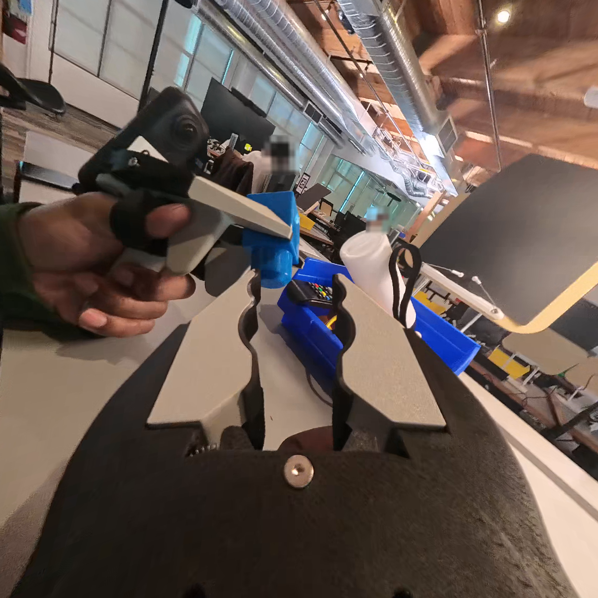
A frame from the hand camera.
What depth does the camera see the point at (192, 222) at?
0.152 m.
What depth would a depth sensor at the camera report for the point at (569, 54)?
2.454 m.
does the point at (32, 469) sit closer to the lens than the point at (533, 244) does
Yes.
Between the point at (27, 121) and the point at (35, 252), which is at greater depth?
The point at (27, 121).
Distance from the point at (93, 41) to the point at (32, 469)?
6.863 m.
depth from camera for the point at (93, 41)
4.213 m.
